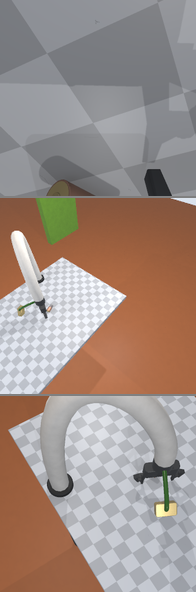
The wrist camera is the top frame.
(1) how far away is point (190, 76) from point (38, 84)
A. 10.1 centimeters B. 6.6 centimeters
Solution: B.
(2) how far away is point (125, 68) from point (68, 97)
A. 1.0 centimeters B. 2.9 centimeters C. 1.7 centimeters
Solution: B.
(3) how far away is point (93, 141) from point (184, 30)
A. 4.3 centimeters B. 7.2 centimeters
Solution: B.
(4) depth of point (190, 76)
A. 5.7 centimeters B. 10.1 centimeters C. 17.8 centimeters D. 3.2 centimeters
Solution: B.
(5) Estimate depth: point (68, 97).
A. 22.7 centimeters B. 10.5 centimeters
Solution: B.
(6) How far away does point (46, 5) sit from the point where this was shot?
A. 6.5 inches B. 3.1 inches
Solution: B.
